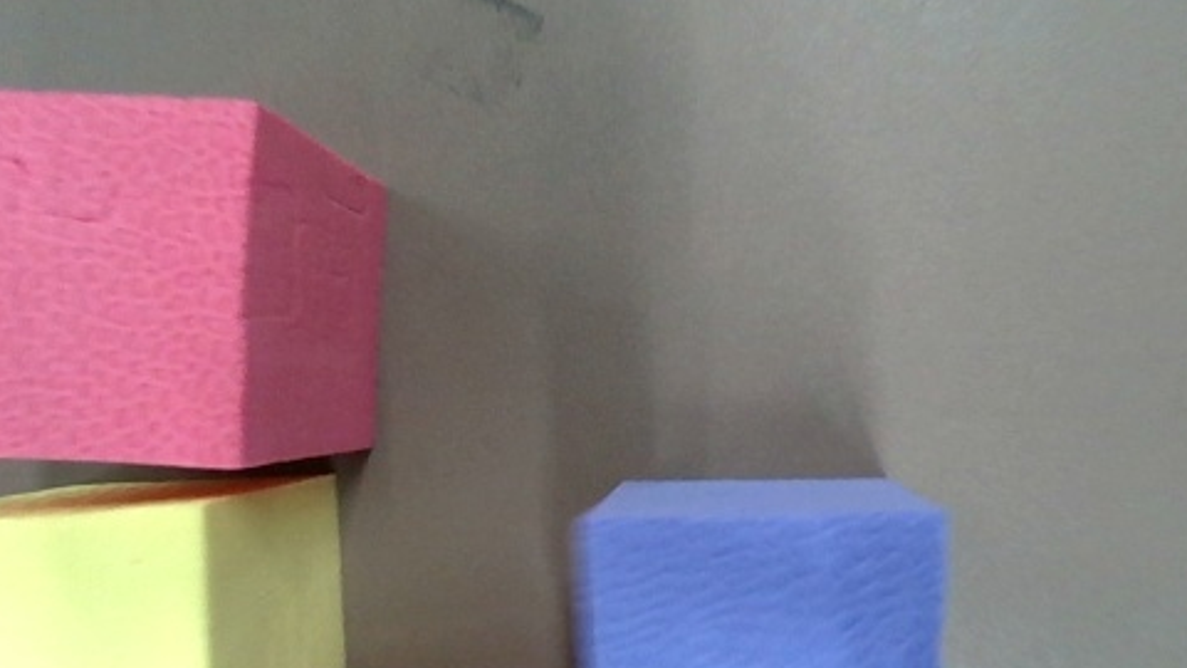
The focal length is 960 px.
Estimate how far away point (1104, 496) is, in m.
0.21
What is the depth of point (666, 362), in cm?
21.3
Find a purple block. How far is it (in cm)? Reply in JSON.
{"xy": [757, 614], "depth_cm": 15.1}
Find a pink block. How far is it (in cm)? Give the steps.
Pixel: (147, 283)
Opposite edges: (136, 461), (152, 98)
Size in pixels = √((152 − 136)² + (461 − 98)²) = 363 px
Physical size ≈ 5.9 cm
Distance from the camera = focal length × physical size / size in pixels = 960 × 5.9 / 363 = 15.6 cm
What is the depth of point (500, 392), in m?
0.21
